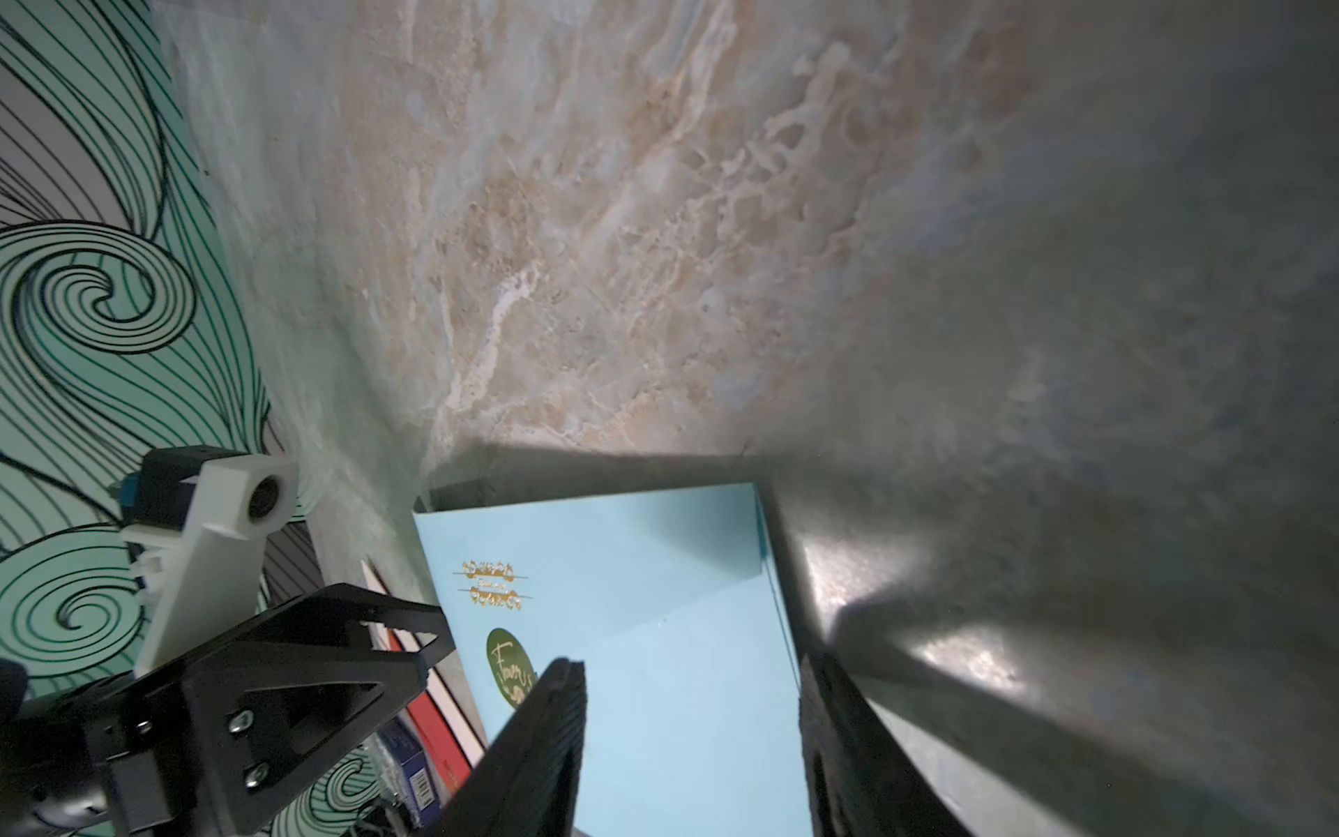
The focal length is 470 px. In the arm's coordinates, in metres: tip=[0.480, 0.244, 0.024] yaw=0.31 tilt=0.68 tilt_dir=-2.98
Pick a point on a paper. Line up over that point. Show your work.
Paper: at (653, 579)
Spot straight below the gripper: (731, 629)
Error right in the picture ≈ -0.024 m
Error up in the picture ≈ 0.000 m
Picture right, in the arm's axes = (cos(yaw), sin(yaw)) = (cos(0.31), sin(0.31)) = (0.952, 0.305)
Picture up, in the arm's axes = (-sin(yaw), cos(yaw)) = (-0.305, 0.952)
Move = error right × picture right + error up × picture up = -0.024 × (0.952, 0.305) + 0.000 × (-0.305, 0.952) = (-0.023, -0.007) m
Goal = tip + move = (0.480, 0.244) + (-0.023, -0.007) = (0.457, 0.237) m
Distance to move = √((-0.023)² + (-0.007)²) = 0.024 m
Lined up to begin with (within 0.02 m)? 0.024 ≥ 0.02, so no
